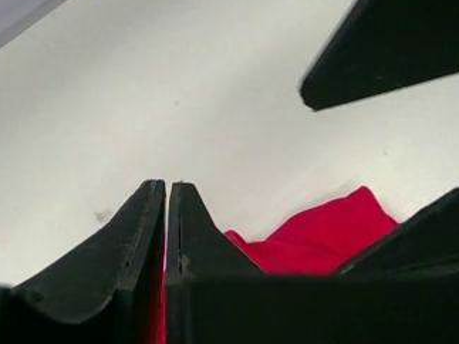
Operator: Does the cloth located at column 328, row 233 lie on the left-hand or right-hand side of the gripper? Reply in plain English.
Robot: The answer is right.
Operator: Give the along-axis distance from the fingertip plane to the cloth located at column 328, row 233. Reply in plain English.
Robot: 14.2 cm from the fingertips.
